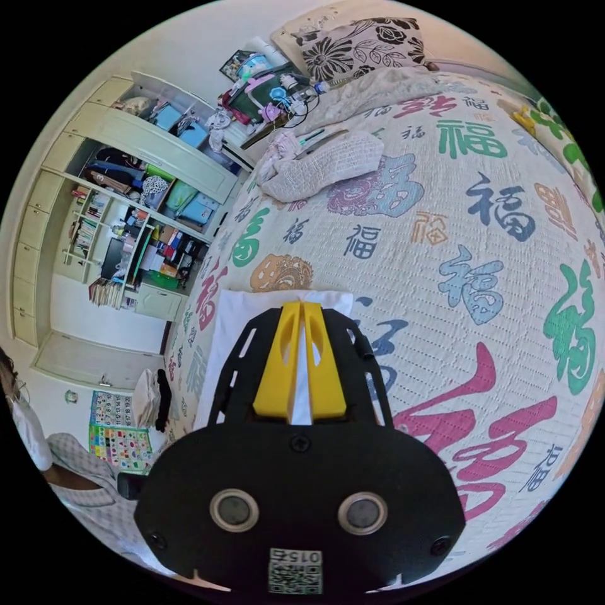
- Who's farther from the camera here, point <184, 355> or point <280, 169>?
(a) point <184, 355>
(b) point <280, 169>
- a
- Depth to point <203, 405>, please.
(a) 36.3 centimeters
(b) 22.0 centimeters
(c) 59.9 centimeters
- a
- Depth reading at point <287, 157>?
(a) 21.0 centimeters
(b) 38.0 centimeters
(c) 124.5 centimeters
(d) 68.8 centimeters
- b
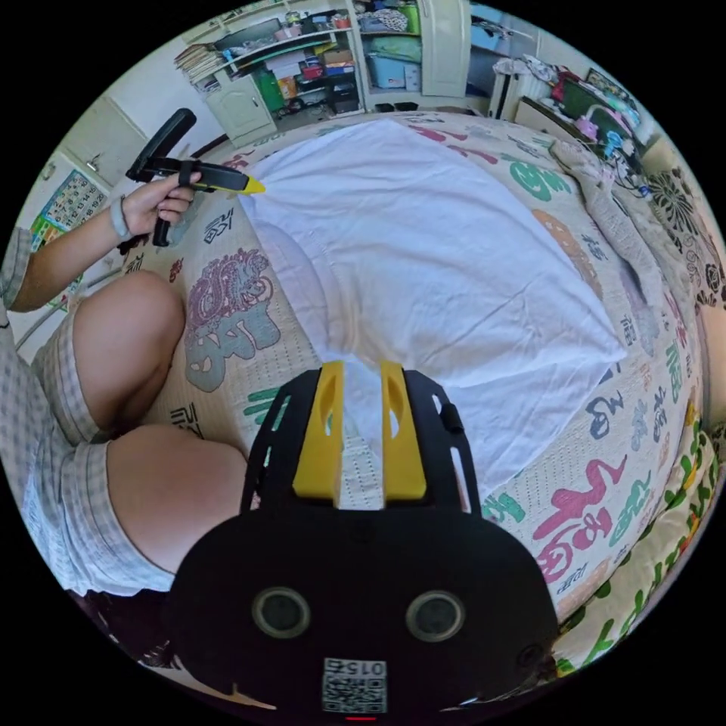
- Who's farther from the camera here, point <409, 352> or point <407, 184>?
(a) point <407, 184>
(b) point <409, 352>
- a
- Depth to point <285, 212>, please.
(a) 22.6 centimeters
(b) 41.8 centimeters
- a
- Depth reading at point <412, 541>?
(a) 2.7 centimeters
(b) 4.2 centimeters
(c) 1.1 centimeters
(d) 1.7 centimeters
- b
